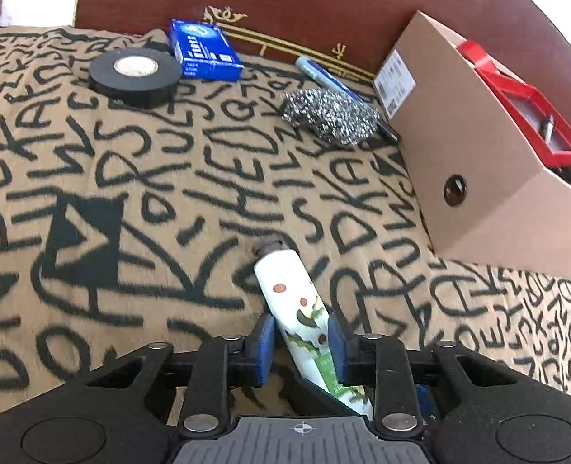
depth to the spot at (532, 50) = 343 millimeters
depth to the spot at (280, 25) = 338 millimeters
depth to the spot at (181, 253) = 173 millimeters
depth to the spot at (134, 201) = 179 millimeters
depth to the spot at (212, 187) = 207 millimeters
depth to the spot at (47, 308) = 128 millimeters
